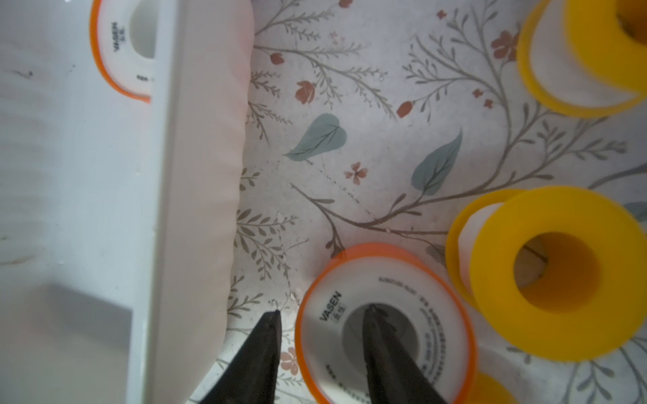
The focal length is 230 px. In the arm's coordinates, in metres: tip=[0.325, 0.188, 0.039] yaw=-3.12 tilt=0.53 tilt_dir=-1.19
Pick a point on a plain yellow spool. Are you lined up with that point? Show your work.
Plain yellow spool: pixel (578, 313)
Going straight down, the gripper lands at: (321, 326)
Gap right in the picture ≈ 0.091 m
Gap up in the picture ≈ 0.013 m
Picture right, in the arm's axes = (cos(yaw), sin(yaw)) = (cos(-3.12), sin(-3.12)) = (-1.000, -0.022)
Picture up, in the arm's axes = (-sin(yaw), cos(yaw)) = (0.022, -1.000)
Move = gap right * picture right + gap up * picture up = 0.091 * (-1.000, -0.022) + 0.013 * (0.022, -1.000) = (-0.091, -0.015) m
Goal = tip + move = (0.325, 0.188) + (-0.091, -0.015) = (0.234, 0.173) m
Distance to move = sqrt((-0.091)^2 + (-0.015)^2) = 0.092 m
Lined up (within 0.02 m)? 0.092 >= 0.02, so no
